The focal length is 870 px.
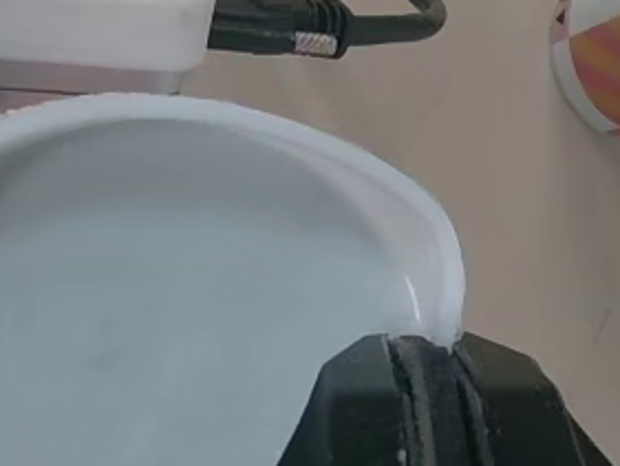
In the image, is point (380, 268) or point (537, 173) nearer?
point (380, 268)

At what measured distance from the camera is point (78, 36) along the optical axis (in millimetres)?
136

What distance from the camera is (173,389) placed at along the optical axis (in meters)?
0.102

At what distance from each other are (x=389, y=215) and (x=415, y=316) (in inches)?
0.50

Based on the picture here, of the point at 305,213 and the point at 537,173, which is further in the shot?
the point at 537,173

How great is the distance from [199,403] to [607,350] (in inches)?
10.29

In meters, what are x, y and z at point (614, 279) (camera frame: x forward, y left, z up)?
(0.334, -0.119, -0.018)

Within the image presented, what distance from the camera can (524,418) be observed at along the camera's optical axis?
70 mm

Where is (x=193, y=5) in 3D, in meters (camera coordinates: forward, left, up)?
(0.141, 0.019, 0.036)

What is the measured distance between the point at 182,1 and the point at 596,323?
0.786ft

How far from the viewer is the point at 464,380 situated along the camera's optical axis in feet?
0.253

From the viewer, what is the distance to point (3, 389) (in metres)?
0.095

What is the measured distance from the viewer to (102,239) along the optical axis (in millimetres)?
97

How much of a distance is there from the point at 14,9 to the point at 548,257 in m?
0.235

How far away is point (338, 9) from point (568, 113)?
18.3 cm

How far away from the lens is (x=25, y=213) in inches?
3.61

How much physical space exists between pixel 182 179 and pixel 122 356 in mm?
22

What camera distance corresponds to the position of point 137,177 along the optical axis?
94 mm

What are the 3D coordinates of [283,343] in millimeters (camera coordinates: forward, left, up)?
(104, 3, -13)

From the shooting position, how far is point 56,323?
0.097 m

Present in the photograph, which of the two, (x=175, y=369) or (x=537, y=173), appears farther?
(x=537, y=173)
